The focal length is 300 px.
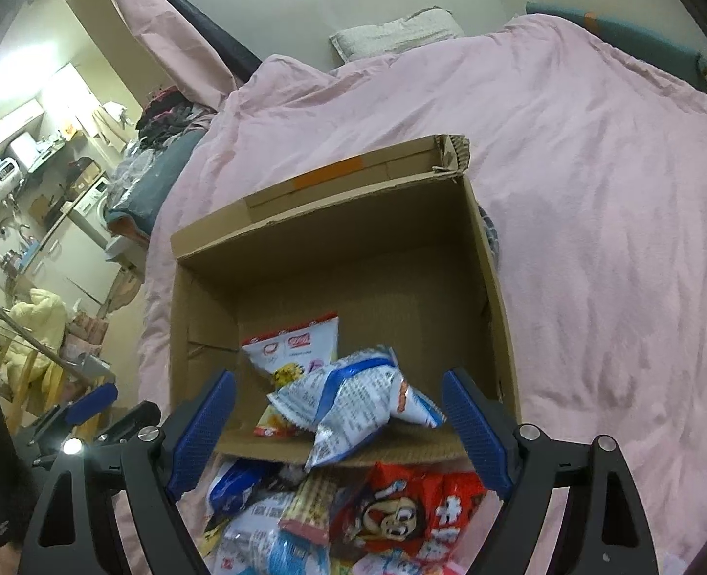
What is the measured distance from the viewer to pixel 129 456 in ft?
0.178

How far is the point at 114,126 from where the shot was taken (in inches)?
74.65

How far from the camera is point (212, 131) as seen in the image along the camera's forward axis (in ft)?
2.123

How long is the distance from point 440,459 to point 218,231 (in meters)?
0.341

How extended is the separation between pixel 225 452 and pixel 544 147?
1.749 ft

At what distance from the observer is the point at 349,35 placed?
3.464ft

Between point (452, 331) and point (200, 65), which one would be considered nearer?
point (452, 331)

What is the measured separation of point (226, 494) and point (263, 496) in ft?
0.111

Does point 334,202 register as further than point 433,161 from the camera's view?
No

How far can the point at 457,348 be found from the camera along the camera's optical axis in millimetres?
251

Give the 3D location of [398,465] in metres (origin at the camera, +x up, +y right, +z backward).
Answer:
(-0.105, 0.028, -0.155)

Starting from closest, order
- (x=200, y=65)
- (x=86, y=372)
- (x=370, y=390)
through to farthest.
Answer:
1. (x=370, y=390)
2. (x=200, y=65)
3. (x=86, y=372)

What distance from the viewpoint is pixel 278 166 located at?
1.949 feet

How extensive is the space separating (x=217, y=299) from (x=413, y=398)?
241mm

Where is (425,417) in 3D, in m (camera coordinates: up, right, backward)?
(-0.082, 0.047, -0.176)

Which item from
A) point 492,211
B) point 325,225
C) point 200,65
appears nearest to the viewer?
point 325,225

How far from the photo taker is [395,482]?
149 millimetres

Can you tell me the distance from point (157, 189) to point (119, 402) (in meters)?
1.338

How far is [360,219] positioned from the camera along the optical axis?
0.239m

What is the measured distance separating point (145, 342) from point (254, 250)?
33.3 centimetres

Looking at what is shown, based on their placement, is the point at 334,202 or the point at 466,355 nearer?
the point at 334,202

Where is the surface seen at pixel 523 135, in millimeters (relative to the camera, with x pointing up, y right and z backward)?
(241, 274, -379)

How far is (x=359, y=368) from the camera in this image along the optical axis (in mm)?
196
